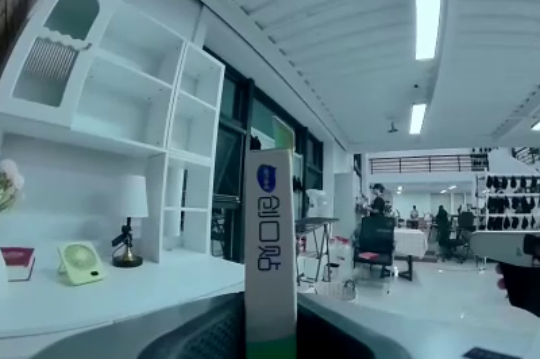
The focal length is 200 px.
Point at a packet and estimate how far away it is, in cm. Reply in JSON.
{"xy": [270, 249], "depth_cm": 9.6}
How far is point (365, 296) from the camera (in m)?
2.192
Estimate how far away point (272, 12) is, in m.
1.651
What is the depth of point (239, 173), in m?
2.177
